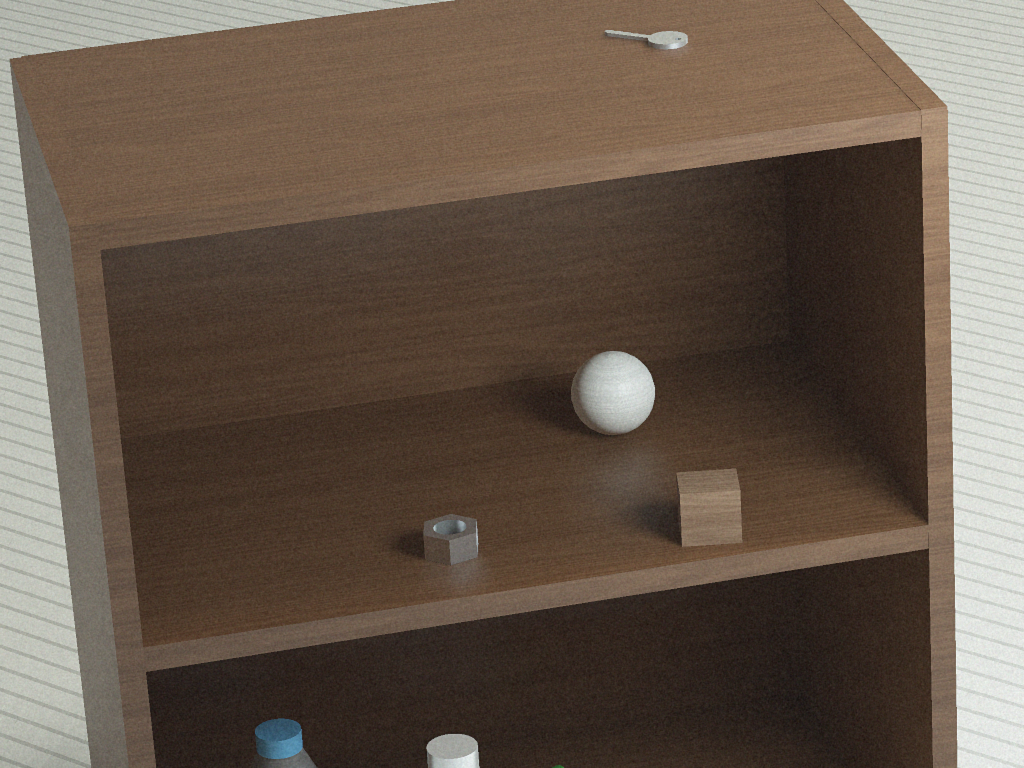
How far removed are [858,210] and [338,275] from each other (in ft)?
1.16

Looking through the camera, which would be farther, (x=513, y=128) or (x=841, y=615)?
(x=841, y=615)

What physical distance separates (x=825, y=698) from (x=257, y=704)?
39.0 cm

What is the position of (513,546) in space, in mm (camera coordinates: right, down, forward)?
(1, 100, 2472)

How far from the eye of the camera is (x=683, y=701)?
2825mm

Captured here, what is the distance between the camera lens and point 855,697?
269.8 centimetres

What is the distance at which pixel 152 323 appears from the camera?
262.4 centimetres

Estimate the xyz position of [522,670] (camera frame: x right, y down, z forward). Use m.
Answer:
(0.007, 0.198, 2.786)

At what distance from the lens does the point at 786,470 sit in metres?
2.55

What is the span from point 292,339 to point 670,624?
35.3cm

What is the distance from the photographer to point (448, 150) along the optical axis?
2.34 metres

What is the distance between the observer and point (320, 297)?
8.672ft

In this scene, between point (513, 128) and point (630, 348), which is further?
point (630, 348)

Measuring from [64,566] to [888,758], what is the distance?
0.78m

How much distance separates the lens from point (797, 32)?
2493 mm

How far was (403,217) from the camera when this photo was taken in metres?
2.63

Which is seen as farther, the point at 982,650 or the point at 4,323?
the point at 4,323
